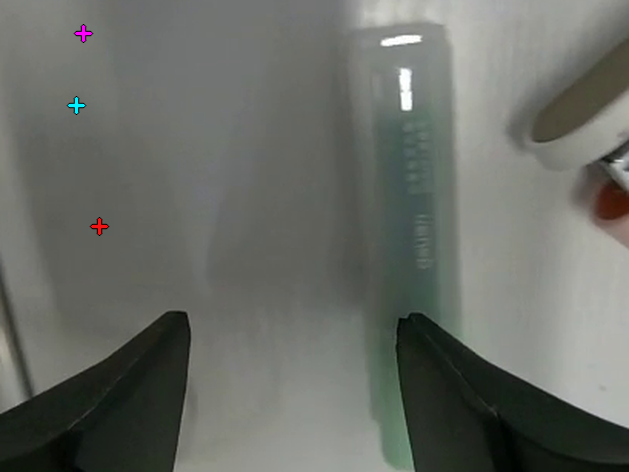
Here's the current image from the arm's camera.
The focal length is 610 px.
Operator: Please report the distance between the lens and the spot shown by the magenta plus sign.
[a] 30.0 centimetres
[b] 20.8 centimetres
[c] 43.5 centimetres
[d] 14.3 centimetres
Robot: d
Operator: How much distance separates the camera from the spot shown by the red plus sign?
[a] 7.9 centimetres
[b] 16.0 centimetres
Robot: b
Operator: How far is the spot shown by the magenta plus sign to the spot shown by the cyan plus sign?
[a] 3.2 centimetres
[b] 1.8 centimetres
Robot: b
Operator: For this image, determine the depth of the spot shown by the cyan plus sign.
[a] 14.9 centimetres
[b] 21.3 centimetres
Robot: a
